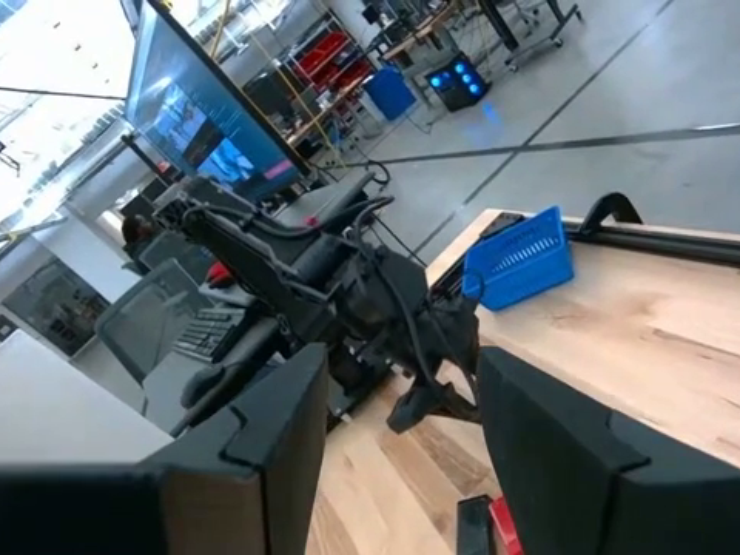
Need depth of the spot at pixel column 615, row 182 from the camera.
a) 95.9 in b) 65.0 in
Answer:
a) 95.9 in
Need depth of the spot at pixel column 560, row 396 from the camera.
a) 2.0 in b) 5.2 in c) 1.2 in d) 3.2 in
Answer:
d) 3.2 in
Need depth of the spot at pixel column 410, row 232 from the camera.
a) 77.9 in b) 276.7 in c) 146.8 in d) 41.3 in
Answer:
c) 146.8 in
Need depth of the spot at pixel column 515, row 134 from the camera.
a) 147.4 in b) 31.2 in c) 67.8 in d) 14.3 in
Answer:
a) 147.4 in
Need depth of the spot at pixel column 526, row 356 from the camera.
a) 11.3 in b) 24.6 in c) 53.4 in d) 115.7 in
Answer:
b) 24.6 in
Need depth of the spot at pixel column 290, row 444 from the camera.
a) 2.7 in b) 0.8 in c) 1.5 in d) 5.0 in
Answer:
a) 2.7 in
